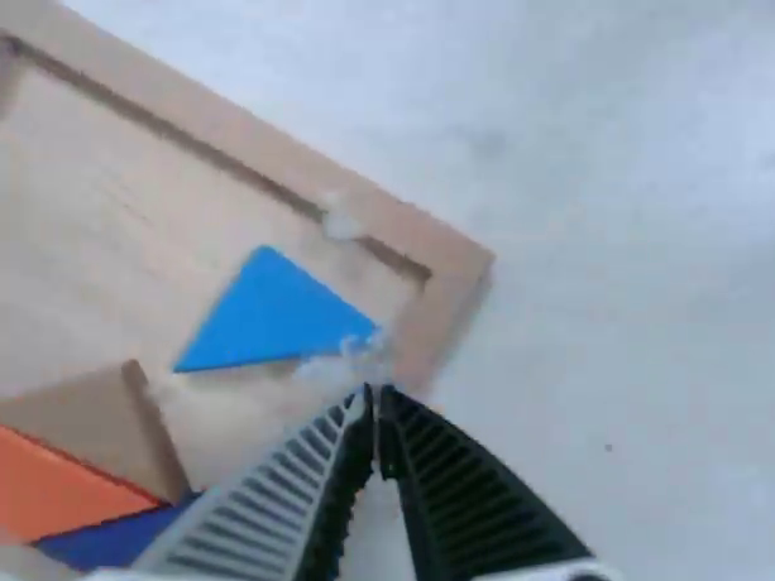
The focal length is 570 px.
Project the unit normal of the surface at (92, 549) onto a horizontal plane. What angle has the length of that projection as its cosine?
Around 80 deg.

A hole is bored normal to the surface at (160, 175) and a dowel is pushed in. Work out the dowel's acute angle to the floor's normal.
Around 4 deg.

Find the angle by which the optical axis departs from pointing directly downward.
Around 8 deg.

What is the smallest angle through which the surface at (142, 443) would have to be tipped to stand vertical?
Around 87 deg.

